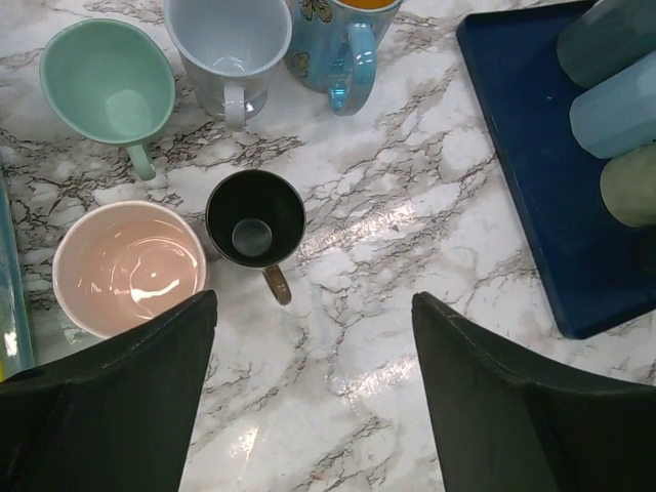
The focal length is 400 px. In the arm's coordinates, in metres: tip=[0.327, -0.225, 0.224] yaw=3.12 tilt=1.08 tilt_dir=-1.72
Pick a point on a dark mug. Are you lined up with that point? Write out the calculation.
Dark mug: pixel (256, 210)
Going straight down, the gripper lands at: (265, 315)
Offset right in the image ≈ -0.013 m
Offset up in the image ≈ 0.085 m
Image right, in the arm's axes = (cos(yaw), sin(yaw)) = (cos(3.12), sin(3.12)) = (-1.000, 0.022)
Image up, in the arm's axes = (-sin(yaw), cos(yaw)) = (-0.022, -1.000)
Move = offset right · image right + offset up · image up = -0.013 · (-1.000, 0.022) + 0.085 · (-0.022, -1.000) = (0.011, -0.085) m
Target = tip + move = (0.327, -0.225) + (0.011, -0.085) = (0.338, -0.310) m
Distance to move = √(0.011² + (-0.085)²) = 0.086 m
Lined up (within 0.02 m)? 0.086 ≥ 0.02, so no
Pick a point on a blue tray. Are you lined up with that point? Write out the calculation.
Blue tray: pixel (598, 287)
Going straight down, the gripper lands at: (265, 315)
Offset right in the image ≈ 0.354 m
Offset up in the image ≈ 0.032 m
Image right, in the arm's axes = (cos(yaw), sin(yaw)) = (cos(3.12), sin(3.12)) = (-1.000, 0.022)
Image up, in the arm's axes = (-sin(yaw), cos(yaw)) = (-0.022, -1.000)
Move = offset right · image right + offset up · image up = 0.354 · (-1.000, 0.022) + 0.032 · (-0.022, -1.000) = (-0.355, -0.024) m
Target = tip + move = (0.327, -0.225) + (-0.355, -0.024) = (-0.028, -0.249) m
Distance to move = √((-0.355)² + (-0.024)²) = 0.356 m
Lined up (within 0.02 m)? 0.356 ≥ 0.02, so no
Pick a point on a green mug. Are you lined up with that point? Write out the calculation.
Green mug: pixel (108, 84)
Going straight down, the gripper lands at: (265, 315)
Offset right in the image ≈ -0.137 m
Offset up in the image ≈ 0.185 m
Image right, in the arm's axes = (cos(yaw), sin(yaw)) = (cos(3.12), sin(3.12)) = (-1.000, 0.022)
Image up, in the arm's axes = (-sin(yaw), cos(yaw)) = (-0.022, -1.000)
Move = offset right · image right + offset up · image up = -0.137 · (-1.000, 0.022) + 0.185 · (-0.022, -1.000) = (0.133, -0.188) m
Target = tip + move = (0.327, -0.225) + (0.133, -0.188) = (0.460, -0.413) m
Distance to move = √(0.133² + (-0.188)²) = 0.230 m
Lined up (within 0.02 m)? 0.230 ≥ 0.02, so no
